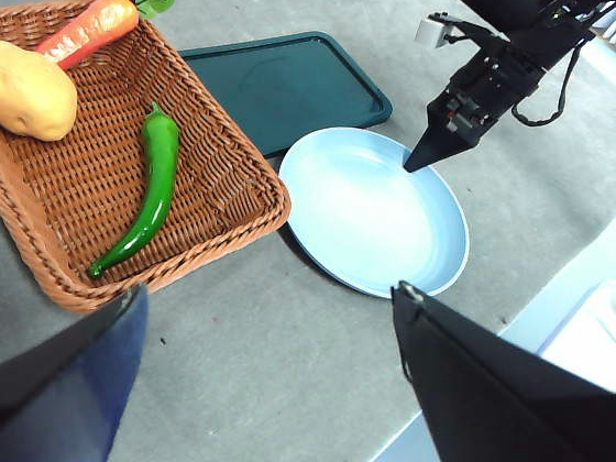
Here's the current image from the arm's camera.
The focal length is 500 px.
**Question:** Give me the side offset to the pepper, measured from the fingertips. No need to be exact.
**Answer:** 0.10 meters to the left

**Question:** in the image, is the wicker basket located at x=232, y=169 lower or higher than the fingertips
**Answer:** higher

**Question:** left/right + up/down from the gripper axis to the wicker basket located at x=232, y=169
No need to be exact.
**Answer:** 0.04 meters to the left, 0.06 meters down

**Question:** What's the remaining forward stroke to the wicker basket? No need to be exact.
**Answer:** 0.31 meters

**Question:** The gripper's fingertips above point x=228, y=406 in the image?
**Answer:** yes

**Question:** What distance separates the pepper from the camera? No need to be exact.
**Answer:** 0.40 meters

